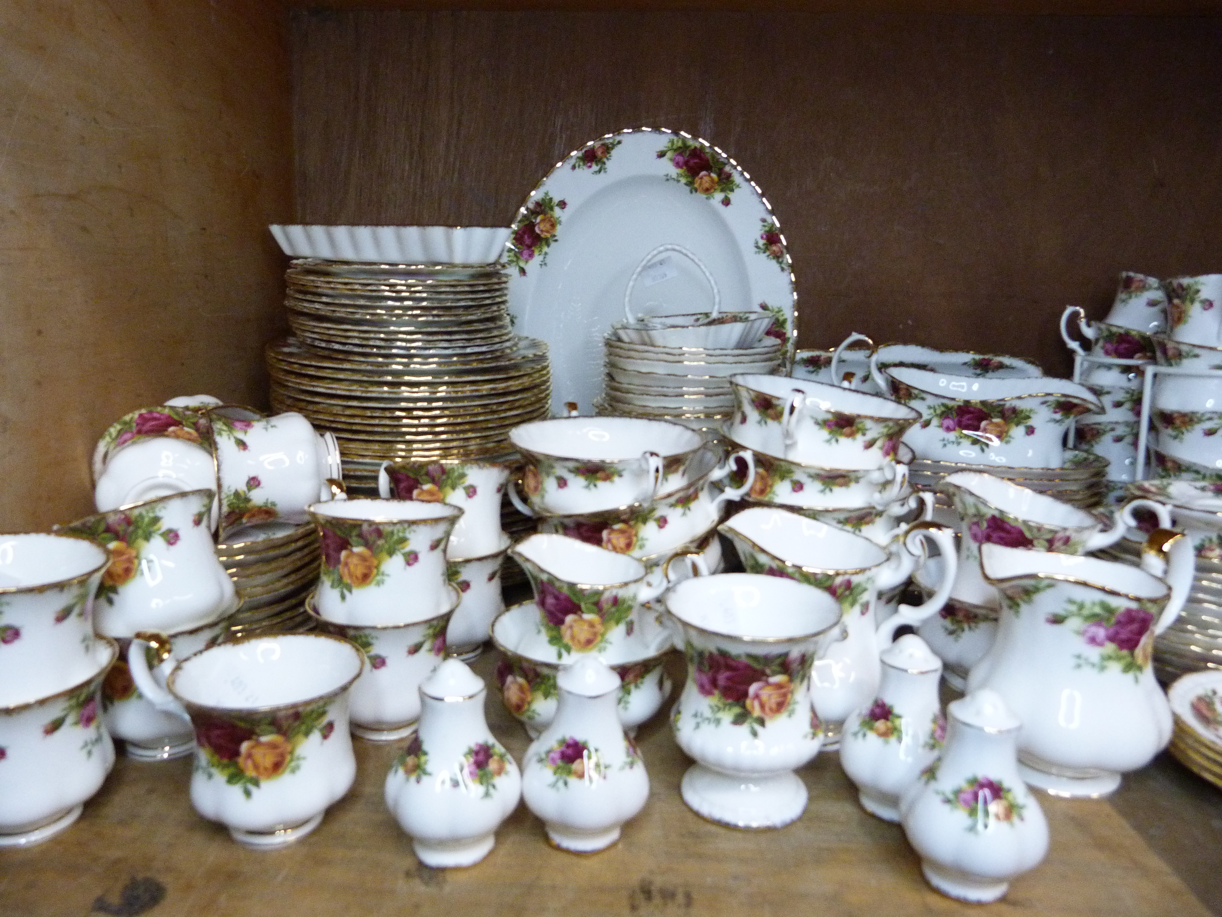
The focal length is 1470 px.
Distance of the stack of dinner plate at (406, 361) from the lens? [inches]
approx. 40.2 inches
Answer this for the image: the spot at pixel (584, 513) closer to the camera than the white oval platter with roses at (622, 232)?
yes
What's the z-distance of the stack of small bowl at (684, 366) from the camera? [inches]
approx. 43.1 inches
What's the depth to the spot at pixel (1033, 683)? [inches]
approx. 33.3 inches
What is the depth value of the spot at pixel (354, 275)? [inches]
approx. 40.6 inches
